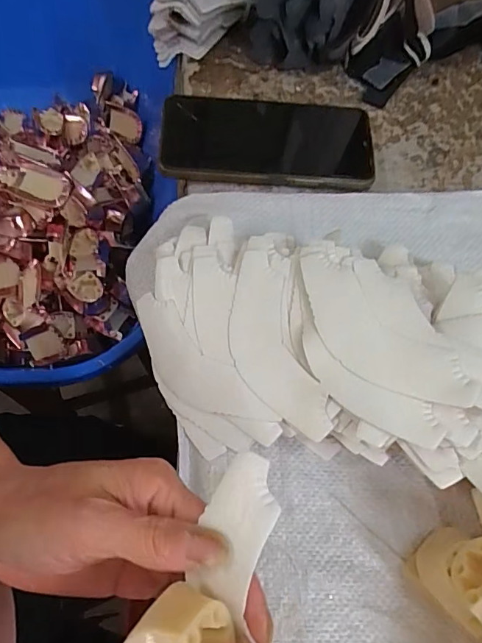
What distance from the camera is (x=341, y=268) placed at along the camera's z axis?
27.8cm

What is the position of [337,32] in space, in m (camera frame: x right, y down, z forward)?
(0.077, -0.232, 0.417)

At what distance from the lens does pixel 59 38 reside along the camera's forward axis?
837mm

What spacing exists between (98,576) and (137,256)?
0.230 metres

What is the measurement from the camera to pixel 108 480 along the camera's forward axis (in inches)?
6.99

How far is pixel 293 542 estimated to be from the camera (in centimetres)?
24.8

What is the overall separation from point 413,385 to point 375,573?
10.8 centimetres

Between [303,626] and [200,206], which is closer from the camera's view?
[303,626]

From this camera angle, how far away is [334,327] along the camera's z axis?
0.261m

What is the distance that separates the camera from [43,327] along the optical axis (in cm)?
46.2

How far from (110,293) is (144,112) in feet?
1.226

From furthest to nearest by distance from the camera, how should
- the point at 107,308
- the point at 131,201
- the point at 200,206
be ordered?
the point at 131,201, the point at 107,308, the point at 200,206

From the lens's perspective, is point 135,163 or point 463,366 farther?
point 135,163

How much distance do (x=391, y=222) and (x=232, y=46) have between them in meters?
0.221

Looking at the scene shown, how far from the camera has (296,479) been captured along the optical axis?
0.265m

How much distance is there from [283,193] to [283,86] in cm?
12.3

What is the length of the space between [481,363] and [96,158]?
18.79 inches

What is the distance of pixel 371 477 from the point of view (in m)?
0.272

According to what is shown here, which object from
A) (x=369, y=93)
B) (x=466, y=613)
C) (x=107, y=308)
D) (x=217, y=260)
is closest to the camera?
(x=466, y=613)

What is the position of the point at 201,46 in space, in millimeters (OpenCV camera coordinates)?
(-37, -239, 441)

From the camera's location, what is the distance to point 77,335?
19.36 inches

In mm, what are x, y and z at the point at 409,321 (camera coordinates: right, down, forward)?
(91, 3, 258)

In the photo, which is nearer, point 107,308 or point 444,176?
point 444,176
